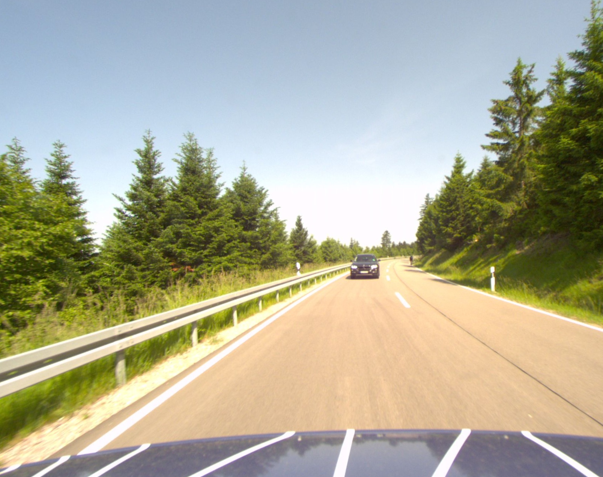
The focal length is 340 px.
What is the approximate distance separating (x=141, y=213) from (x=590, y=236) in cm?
2198

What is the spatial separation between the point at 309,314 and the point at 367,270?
14.7 meters

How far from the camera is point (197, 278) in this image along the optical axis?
21.3 metres

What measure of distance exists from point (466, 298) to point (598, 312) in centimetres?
416

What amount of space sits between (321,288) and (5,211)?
39.0 feet

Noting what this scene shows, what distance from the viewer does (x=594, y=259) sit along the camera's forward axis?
36.7ft

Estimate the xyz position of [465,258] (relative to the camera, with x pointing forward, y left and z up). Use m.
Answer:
(29.33, -15.05, -1.79)

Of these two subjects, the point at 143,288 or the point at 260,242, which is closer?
the point at 143,288

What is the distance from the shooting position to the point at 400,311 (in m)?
9.58

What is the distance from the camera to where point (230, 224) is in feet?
74.0

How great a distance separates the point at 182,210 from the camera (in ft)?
70.0

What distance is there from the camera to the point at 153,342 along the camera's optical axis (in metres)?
5.19

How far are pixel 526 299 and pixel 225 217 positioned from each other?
17.5 m

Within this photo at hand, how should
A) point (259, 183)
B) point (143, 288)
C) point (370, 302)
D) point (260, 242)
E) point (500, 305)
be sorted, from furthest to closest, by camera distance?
1. point (259, 183)
2. point (260, 242)
3. point (143, 288)
4. point (370, 302)
5. point (500, 305)

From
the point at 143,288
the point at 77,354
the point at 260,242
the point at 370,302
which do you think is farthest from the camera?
the point at 260,242

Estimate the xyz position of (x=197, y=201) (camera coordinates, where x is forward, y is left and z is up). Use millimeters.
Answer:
(22612, 6217, 2236)

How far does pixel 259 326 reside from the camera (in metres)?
8.58

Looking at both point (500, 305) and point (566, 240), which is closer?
point (500, 305)

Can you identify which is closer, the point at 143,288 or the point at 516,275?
the point at 516,275

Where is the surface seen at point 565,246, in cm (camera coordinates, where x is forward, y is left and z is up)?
(1404, -1211, -37)

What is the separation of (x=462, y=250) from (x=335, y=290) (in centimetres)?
2454

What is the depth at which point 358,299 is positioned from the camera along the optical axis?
1251 cm

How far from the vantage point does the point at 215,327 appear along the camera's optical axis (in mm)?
7713
